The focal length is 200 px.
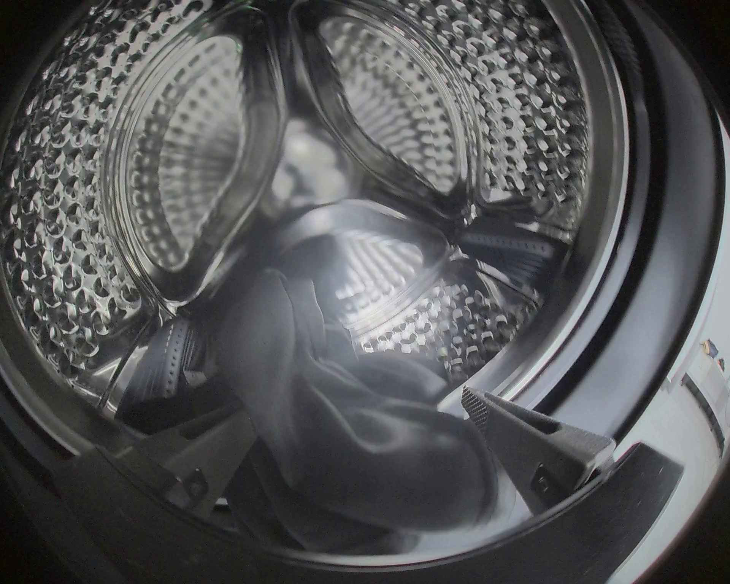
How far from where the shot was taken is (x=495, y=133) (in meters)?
0.183

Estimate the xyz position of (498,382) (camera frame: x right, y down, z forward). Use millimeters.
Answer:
(91, 62, 113)

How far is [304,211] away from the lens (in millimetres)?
200

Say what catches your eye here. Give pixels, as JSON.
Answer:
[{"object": "dark grey crumpled garment", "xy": [365, 448]}, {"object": "shiny dimpled steel drum", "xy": [379, 115]}]

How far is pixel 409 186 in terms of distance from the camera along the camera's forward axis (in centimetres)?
23.5

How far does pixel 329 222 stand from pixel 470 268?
211 mm

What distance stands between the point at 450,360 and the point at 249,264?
0.269 meters

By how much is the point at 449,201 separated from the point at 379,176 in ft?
0.451

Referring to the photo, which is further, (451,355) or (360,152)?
(451,355)

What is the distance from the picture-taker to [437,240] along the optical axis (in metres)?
0.300

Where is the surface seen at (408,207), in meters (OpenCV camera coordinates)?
(0.058, -0.113, 0.248)

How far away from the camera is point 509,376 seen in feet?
0.359

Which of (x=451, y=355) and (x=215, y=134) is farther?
(x=451, y=355)

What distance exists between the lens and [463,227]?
28.9cm

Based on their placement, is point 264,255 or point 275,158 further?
point 264,255

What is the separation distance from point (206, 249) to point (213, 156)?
10.3cm

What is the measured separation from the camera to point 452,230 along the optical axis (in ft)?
0.976

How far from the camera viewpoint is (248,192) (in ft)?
0.554
